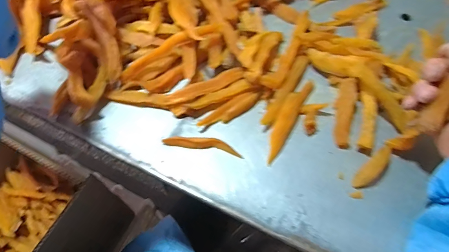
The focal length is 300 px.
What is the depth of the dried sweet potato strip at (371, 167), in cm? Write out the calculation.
Opposite edges: (353, 187), (391, 149)
Physical span ~ 5.7 cm
Apparent span = sqrt((391 - 353)**2 + (187 - 149)**2) = 54 px
Depth = focal length * physical span / apparent span = 300 * 5.7 / 54 = 31.7 cm
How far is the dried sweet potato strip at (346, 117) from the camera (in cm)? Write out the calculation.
Opposite edges: (350, 77), (339, 147)
Physical span ~ 8.1 cm
Apparent span = sqrt((350 - 339)**2 + (147 - 77)**2) = 71 px
Depth = focal length * physical span / apparent span = 300 * 8.1 / 71 = 34.2 cm
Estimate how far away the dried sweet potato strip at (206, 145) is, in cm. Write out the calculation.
Opposite edges: (162, 141), (241, 156)
Physical span ~ 9.4 cm
Apparent span = sqrt((241 - 162)**2 + (156 - 141)**2) = 80 px
Depth = focal length * physical span / apparent span = 300 * 9.4 / 80 = 35.2 cm
